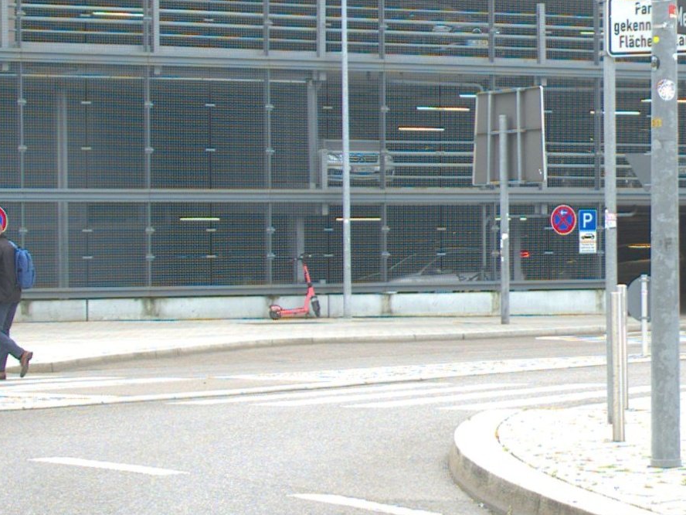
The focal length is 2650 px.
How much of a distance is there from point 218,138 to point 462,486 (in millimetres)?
41923

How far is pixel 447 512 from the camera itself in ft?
47.2

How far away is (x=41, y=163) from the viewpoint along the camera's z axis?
49.2 m

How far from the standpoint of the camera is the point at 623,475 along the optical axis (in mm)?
14556

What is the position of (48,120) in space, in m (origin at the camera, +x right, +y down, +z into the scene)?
(-5.45, -2.52, 49.28)

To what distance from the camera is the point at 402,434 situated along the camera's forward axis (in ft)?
63.8

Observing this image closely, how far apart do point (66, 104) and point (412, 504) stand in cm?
3519

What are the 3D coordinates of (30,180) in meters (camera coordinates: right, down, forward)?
(-5.74, -1.41, 48.95)

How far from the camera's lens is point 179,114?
50.2 m

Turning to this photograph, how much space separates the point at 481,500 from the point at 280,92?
3976 cm

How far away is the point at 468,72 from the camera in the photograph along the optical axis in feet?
177

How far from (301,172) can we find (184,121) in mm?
3831

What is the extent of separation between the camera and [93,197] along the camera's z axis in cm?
4956

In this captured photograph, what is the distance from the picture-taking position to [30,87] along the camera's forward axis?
174 feet

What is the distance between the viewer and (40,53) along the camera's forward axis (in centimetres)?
4925

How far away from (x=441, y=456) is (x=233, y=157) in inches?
1535

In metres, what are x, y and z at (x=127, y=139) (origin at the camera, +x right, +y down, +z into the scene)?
(-4.03, -2.20, 49.96)
